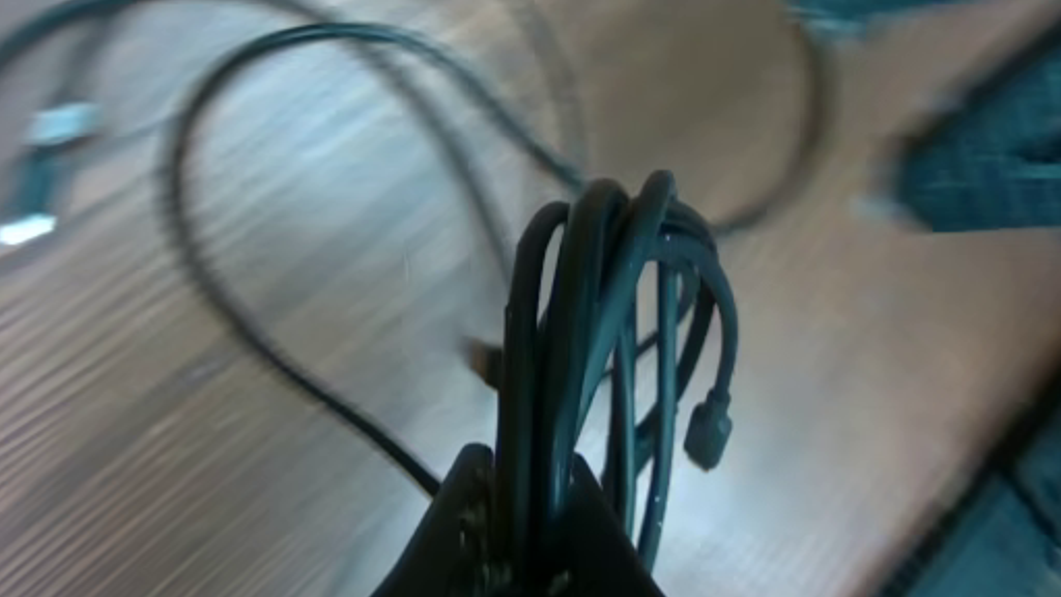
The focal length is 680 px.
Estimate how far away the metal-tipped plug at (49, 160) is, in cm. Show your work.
Real span ≈ 5.1 cm
Edges: (13, 246), (74, 103)
Apparent span = sqrt((74 - 13)^2 + (246 - 103)^2) = 155 px
Depth = focal length * real span / apparent span = 680 * 5.1 / 155 = 22.4 cm
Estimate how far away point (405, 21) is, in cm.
25.6
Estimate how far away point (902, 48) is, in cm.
33.3
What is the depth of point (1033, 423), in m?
0.35
